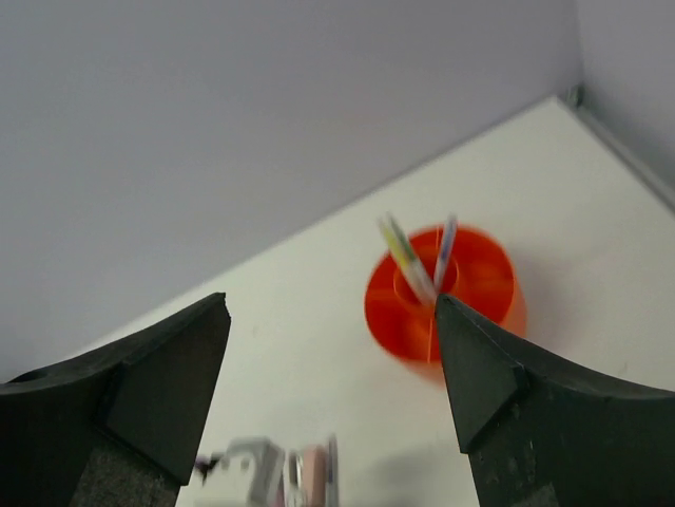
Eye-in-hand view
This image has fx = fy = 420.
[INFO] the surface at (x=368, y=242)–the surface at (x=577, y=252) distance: 266 mm
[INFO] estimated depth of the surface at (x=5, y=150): 487 mm
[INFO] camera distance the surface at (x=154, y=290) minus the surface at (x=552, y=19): 233 mm
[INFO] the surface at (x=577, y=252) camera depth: 443 mm
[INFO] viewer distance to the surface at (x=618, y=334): 384 mm
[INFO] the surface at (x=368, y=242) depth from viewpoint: 595 mm
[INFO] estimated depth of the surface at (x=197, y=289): 732 mm
